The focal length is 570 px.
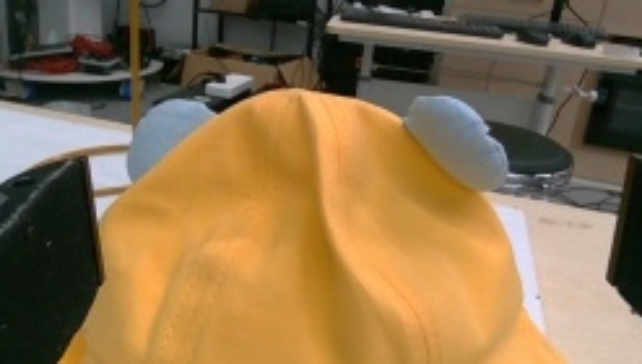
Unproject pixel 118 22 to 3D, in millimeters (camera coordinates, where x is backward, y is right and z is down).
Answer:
(-3324, -1234, -971)

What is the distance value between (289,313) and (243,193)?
5.3 cm

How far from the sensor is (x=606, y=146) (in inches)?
94.96

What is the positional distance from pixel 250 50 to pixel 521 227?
9.435ft

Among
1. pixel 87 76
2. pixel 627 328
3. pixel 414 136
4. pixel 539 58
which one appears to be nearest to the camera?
pixel 414 136

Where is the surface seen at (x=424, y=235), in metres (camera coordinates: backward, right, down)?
(-0.214, 0.038, 0.020)

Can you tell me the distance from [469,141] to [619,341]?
163 millimetres

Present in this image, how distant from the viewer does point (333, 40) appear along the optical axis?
111.67 inches

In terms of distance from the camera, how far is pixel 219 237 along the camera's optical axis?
0.651 feet

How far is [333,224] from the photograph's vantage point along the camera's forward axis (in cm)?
19.0

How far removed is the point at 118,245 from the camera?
20.0 centimetres

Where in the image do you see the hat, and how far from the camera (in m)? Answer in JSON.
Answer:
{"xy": [315, 295], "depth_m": 0.183}

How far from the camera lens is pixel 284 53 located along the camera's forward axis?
3.241 meters

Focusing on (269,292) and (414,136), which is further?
(414,136)

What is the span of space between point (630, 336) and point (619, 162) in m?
2.369

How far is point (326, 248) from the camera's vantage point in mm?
190

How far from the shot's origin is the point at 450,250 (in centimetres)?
21.4
